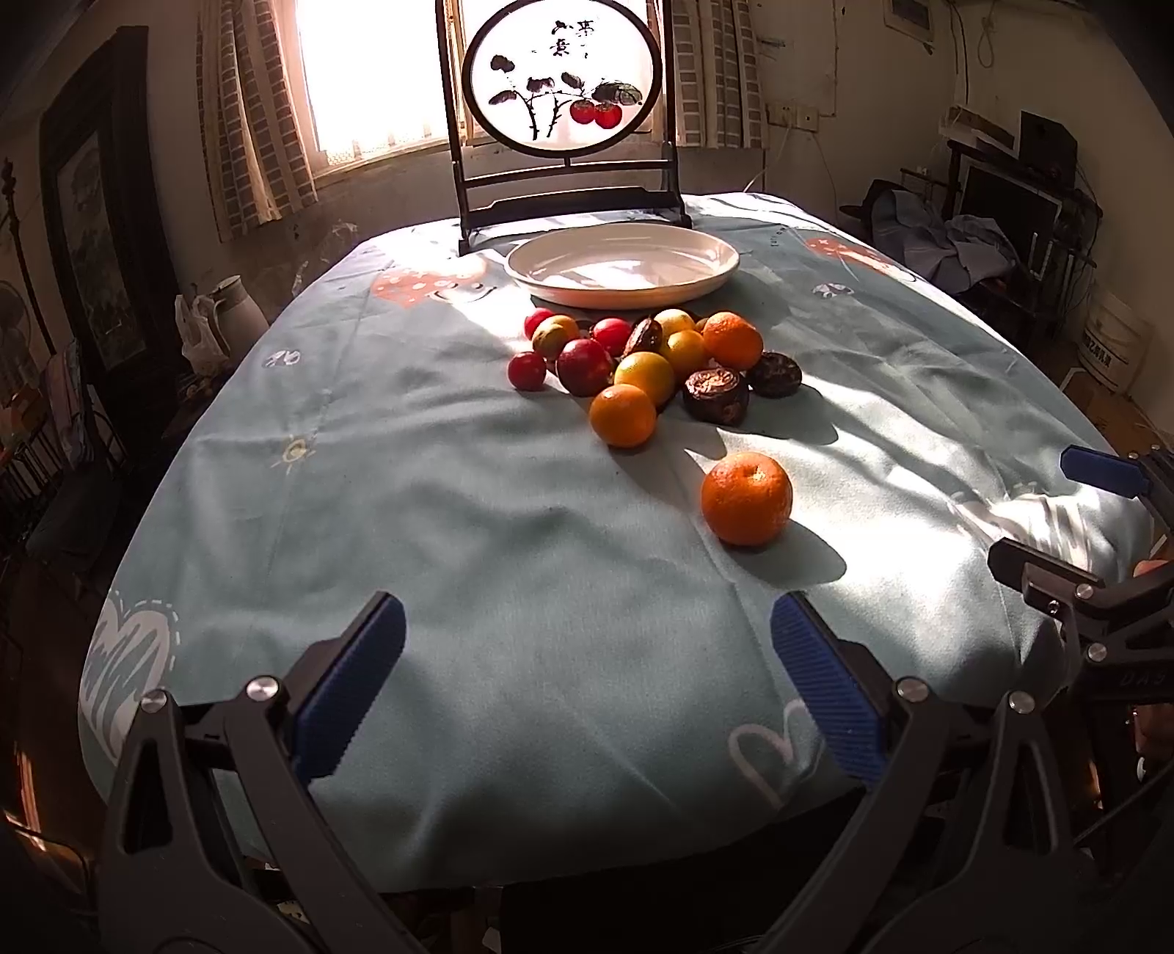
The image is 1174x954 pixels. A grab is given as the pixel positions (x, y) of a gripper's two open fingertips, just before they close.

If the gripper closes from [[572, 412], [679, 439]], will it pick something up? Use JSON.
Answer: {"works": true}

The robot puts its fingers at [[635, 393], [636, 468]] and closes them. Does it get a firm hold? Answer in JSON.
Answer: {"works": false, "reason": "blocked"}

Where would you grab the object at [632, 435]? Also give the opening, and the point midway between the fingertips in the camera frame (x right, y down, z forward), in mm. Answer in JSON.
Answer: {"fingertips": [[553, 426], [691, 425]], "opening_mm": 85, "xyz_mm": [21, -24, 273]}

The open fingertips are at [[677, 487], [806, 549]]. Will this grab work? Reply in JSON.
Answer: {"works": true}

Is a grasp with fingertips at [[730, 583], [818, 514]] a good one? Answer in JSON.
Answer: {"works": false, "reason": "slips"}

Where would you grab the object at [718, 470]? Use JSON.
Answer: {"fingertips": [[679, 496], [804, 533]]}

